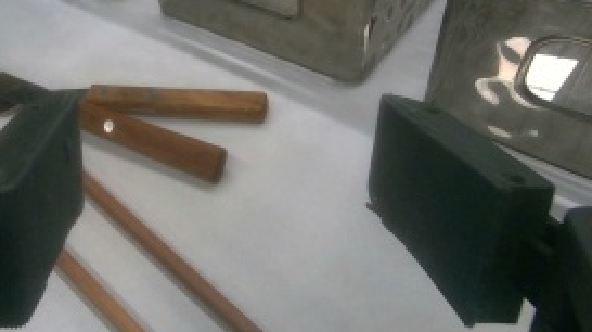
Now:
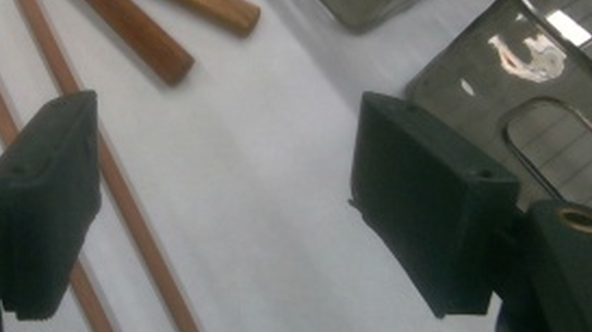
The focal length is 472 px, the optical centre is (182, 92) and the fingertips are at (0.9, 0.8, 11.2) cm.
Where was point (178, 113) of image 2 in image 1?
[230, 203]
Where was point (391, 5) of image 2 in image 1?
[372, 45]
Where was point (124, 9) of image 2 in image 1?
[148, 132]
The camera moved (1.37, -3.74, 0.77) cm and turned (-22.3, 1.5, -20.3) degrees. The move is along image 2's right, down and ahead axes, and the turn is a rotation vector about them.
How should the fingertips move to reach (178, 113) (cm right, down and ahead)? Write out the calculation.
Same point in image 1: (230, 203)
Lens distortion: small
With the camera's turn undone = (230, 203) rotated by (22.3, -1.5, 20.3) degrees = (208, 28)
Disparity in y = 28 - 113 = -85 px
Pixels from centre = 28 - 92 = -64 px
Depth = (focal length · move down - pixels from centre · move ahead) / disparity = (472 · (-3.74) - (-64) · 0.77) / (-85) = (-1765.28 - (-49.28)) / (-85) = -1716 / (-85) = 20.2 cm
Right of the camera = (x - centre x) · depth / focal length = (178 - 182) · 20.2 / 472 = -0.2 cm
Down from the camera = (y - centre y) · depth / focal length = (113 - 92) · 20.2 / 472 = 0.9 cm
From the fingertips = (right, down, depth) - fingertips = (-0.2, 0.9, 20.2) - (0.9, 0.8, 11.2) = (-1.1, 0.1, 9.0) cm
Would the fingertips close on that exact spot? no
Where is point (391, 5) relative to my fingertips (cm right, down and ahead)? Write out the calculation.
Same point in image 1: (372, 45)
Lens distortion: small
With the camera's turn undone = (372, 45) rotated by (22.3, -1.5, 20.3) degrees = (413, -75)
Disparity in y = -75 - 5 = -80 px
Pixels from centre = -75 - 92 = -167 px
Depth = (focal length · move down - pixels from centre · move ahead) / disparity = (472 · (-3.74) - (-167) · 0.77) / (-80) = (-1765.28 - (-128.59)) / (-80) = -1636.69 / (-80) = 20.5 cm
Right of the camera = (x - centre x) · depth / focal length = (391 - 182) · 20.5 / 472 = 9.1 cm
Down from the camera = (y - centre y) · depth / focal length = (5 - 92) · 20.5 / 472 = -3.8 cm
From the fingertips = (right, down, depth) - fingertips = (9.1, -3.8, 20.5) - (0.9, 0.8, 11.2) = (8.2, -4.6, 9.3) cm
Would the fingertips close on that exact spot? no
